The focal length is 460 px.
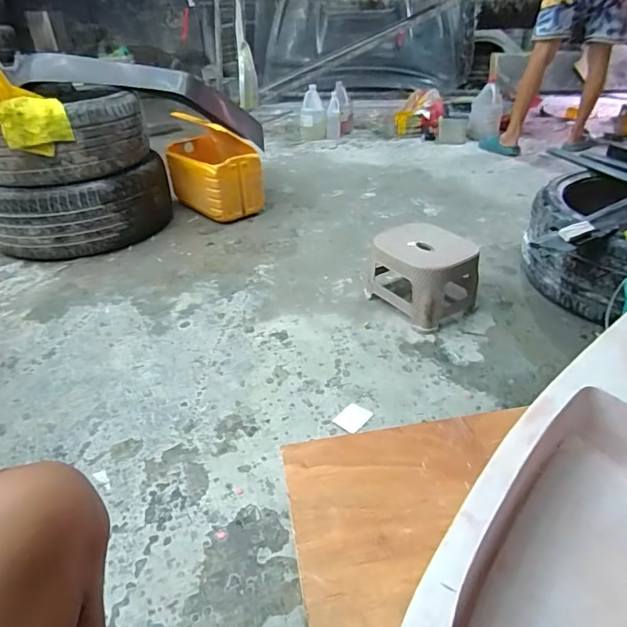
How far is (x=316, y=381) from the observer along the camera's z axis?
1.088 m

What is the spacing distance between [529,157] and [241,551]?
2.381 metres

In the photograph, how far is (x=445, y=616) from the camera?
1.037ft

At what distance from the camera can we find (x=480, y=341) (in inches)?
47.27

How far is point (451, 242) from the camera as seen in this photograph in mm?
1288

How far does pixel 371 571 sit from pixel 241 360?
0.732 metres

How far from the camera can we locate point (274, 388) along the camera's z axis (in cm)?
106.9

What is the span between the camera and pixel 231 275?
58.48 inches

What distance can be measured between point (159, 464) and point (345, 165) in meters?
1.942

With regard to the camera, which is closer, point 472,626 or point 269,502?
point 472,626

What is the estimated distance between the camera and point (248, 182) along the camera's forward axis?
180.9cm

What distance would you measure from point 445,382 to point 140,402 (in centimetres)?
69.7

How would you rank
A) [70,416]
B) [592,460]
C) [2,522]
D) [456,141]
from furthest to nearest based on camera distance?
[456,141]
[70,416]
[592,460]
[2,522]

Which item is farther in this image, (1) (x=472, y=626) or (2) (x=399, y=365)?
(2) (x=399, y=365)

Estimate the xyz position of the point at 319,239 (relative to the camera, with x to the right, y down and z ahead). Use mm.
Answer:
(20, -272, 1713)

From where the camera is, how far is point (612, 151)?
1.571 m

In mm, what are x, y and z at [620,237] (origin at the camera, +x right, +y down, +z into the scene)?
(743, -184, 1127)

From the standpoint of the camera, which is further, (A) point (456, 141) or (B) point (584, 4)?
(A) point (456, 141)

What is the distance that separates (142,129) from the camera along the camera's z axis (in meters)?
1.623

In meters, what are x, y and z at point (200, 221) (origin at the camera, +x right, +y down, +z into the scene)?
(-0.448, -0.366, 1.847)

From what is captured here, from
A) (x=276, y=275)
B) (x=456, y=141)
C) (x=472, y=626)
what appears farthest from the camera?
(x=456, y=141)

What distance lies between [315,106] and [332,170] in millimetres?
581

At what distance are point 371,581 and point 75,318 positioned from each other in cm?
114.6
